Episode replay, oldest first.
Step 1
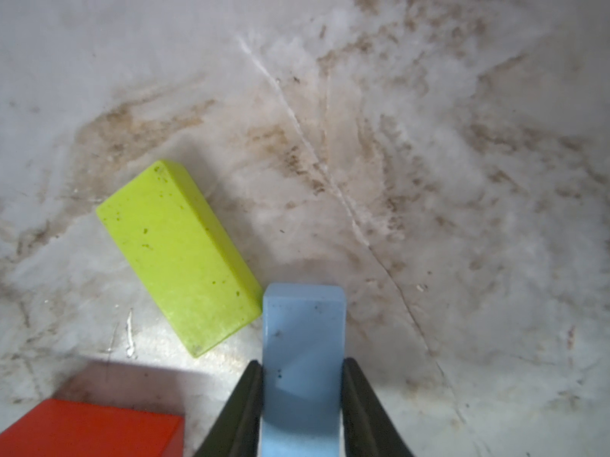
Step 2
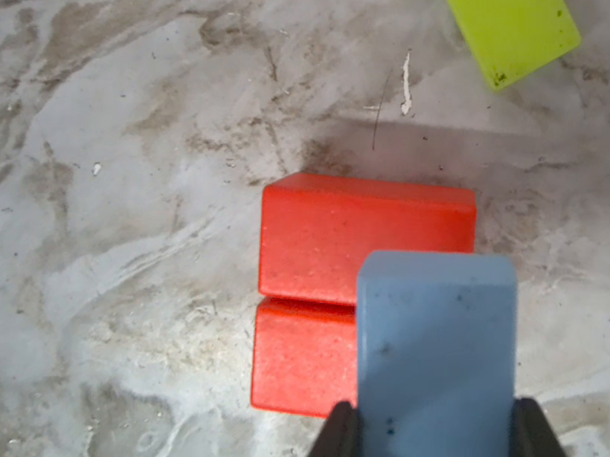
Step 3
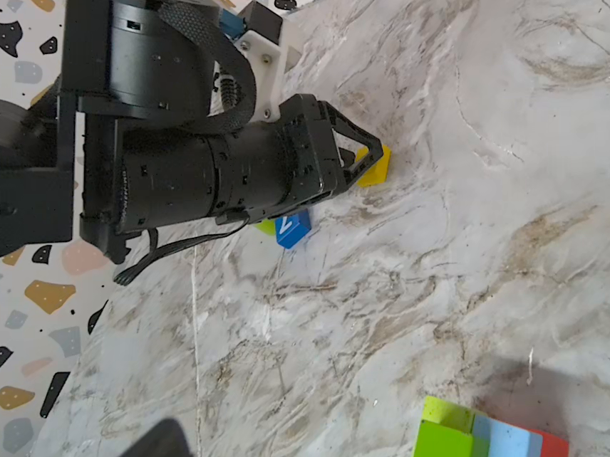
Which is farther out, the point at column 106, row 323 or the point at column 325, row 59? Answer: the point at column 106, row 323
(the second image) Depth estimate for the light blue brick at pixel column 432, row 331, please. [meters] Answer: about 0.09 m
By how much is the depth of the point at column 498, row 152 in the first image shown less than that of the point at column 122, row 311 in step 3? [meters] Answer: 0.60 m
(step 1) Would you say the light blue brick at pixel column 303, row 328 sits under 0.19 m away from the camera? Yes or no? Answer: yes
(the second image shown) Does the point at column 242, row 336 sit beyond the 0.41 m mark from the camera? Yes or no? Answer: no
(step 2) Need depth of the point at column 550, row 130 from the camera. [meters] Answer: about 0.14 m
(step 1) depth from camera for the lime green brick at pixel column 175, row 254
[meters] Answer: about 0.09 m
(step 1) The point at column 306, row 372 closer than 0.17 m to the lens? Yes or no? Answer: yes
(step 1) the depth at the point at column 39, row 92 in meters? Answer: about 0.10 m
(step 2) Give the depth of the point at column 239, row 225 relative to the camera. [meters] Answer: about 0.18 m
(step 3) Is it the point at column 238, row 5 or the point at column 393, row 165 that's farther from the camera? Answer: the point at column 238, row 5
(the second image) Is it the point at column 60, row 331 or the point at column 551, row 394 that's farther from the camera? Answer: the point at column 60, row 331
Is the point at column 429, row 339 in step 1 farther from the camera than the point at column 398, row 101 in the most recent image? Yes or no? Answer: no
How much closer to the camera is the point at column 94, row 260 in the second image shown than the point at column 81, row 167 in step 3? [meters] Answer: 0.10 m
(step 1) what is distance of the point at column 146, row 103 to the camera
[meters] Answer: about 0.10 m
